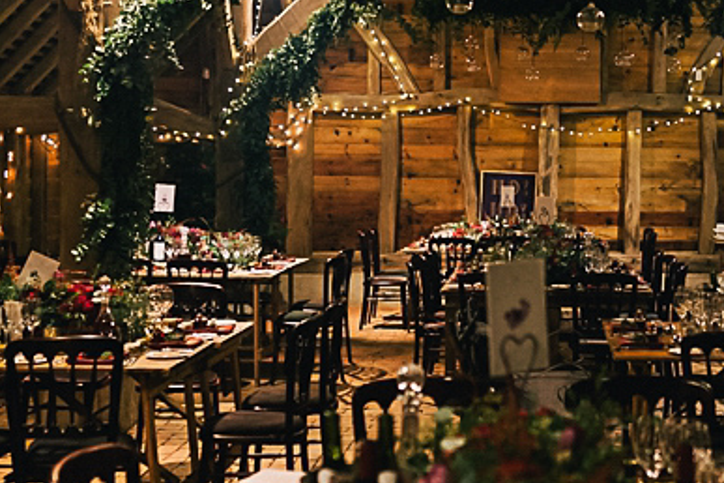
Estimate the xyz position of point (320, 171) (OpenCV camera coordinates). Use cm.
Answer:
(-53, -95, 1672)

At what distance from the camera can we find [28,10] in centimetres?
1331

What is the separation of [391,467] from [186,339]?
13.3ft

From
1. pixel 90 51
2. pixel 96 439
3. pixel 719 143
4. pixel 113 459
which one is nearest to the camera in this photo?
pixel 113 459

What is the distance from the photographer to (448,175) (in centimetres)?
1649

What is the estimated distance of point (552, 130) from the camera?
15.9 m

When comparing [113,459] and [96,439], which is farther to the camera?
[96,439]

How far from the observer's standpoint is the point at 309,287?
50.3 ft

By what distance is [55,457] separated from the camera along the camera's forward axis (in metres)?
5.49

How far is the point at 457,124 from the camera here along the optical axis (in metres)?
16.3

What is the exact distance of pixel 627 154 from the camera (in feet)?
52.1

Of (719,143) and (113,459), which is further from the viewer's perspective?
(719,143)

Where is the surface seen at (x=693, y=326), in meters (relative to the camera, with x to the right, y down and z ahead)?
(1.87, 0.49, 6.74)

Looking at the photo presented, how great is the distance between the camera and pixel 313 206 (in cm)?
1677

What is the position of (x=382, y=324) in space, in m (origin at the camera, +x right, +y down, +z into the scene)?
(0.24, 0.91, 13.51)

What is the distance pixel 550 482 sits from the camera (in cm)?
224

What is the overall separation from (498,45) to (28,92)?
228 inches

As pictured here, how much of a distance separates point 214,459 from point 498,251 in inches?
174

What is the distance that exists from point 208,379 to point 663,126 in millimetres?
11014

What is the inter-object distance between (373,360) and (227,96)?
4.18 m

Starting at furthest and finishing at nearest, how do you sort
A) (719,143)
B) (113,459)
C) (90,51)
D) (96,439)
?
(719,143) → (90,51) → (96,439) → (113,459)

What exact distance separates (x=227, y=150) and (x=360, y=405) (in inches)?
350
